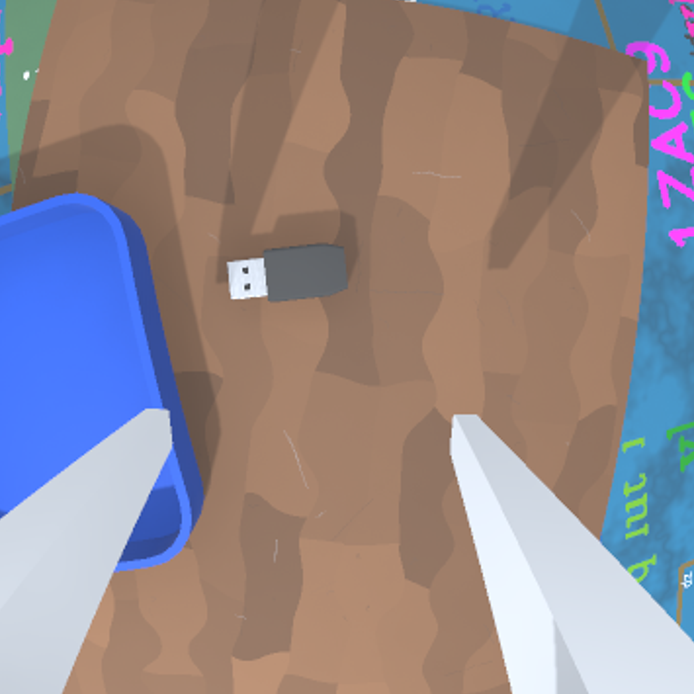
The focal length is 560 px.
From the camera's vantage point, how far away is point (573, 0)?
182 millimetres

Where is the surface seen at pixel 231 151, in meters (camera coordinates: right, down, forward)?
(-0.039, -0.066, 0.179)

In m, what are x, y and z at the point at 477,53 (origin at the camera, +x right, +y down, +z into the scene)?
(0.047, -0.106, 0.180)

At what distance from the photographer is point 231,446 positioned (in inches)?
7.34

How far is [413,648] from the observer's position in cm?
19.7

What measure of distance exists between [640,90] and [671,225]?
55 millimetres

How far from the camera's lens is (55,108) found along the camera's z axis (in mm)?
173

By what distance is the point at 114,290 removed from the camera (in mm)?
177

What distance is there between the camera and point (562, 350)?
190 millimetres

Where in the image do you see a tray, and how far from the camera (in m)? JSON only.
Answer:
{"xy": [36, 366], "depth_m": 0.177}

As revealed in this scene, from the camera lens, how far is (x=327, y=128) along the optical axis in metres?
0.18

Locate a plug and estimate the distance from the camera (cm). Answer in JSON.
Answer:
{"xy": [290, 274], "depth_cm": 17.3}

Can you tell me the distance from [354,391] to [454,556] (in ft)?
0.24

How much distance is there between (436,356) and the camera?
188mm
